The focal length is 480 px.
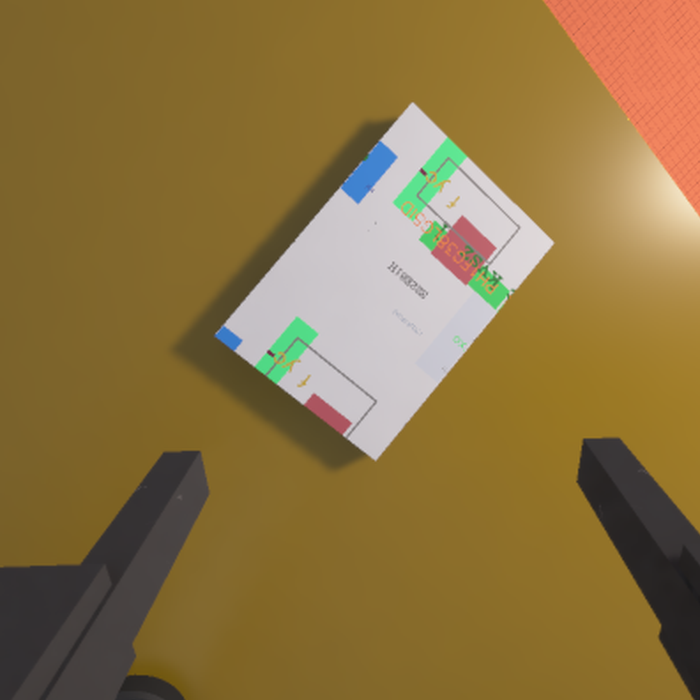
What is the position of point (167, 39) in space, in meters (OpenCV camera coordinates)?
(-0.133, -0.229, 0.374)

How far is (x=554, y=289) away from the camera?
16.37 inches

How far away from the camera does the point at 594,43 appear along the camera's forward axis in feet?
3.65

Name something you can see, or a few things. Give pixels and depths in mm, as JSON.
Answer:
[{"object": "book", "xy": [388, 285], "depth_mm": 381}]

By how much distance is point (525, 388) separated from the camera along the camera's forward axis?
0.42m

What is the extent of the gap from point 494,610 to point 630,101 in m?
1.23

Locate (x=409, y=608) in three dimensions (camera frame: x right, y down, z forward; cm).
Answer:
(5.5, 23.5, 42.8)

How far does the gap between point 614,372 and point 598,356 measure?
0.075 ft

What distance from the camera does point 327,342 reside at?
38.1 centimetres

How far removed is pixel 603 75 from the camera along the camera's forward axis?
1.12 m

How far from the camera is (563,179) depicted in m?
0.41

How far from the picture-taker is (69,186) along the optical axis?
37.7cm

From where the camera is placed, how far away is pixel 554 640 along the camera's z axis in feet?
1.46
